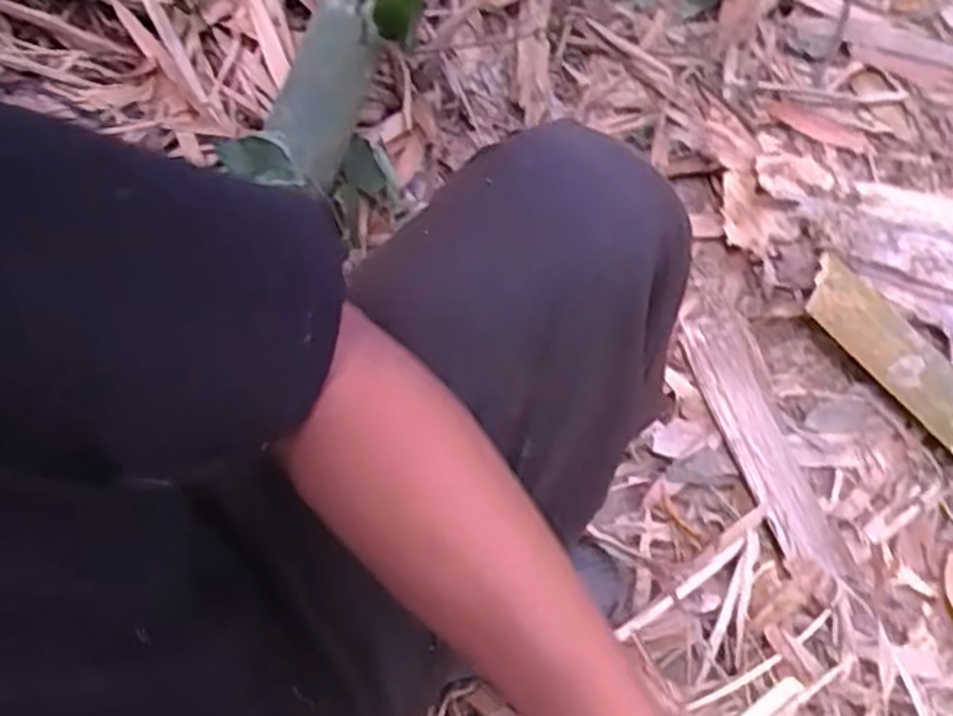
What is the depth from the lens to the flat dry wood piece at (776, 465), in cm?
82.5
